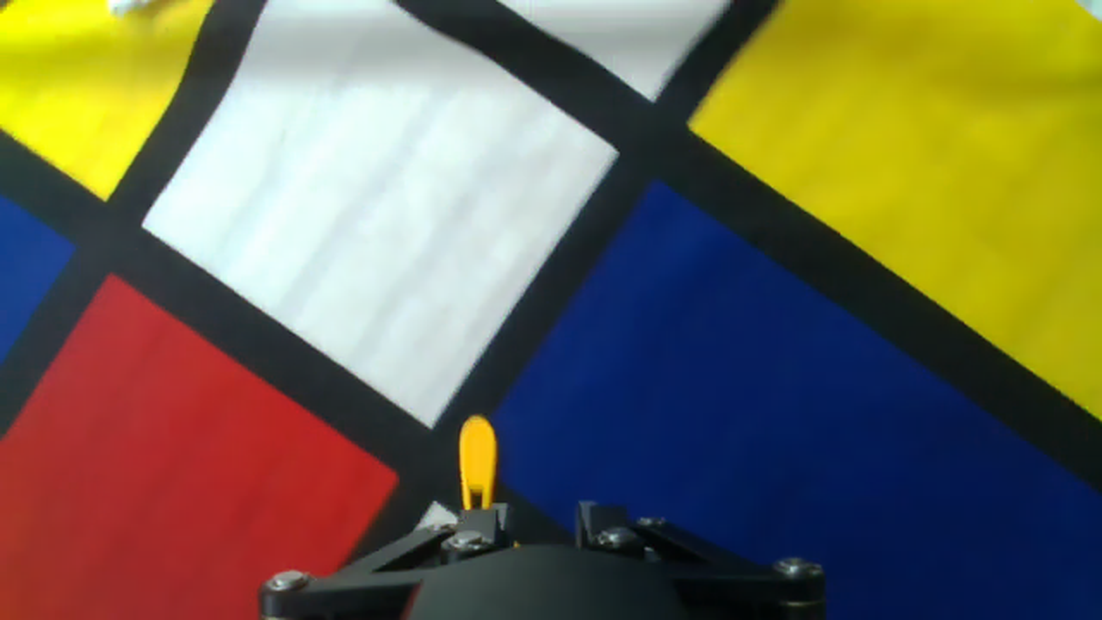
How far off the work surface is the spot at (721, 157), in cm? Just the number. 0
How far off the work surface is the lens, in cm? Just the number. 36
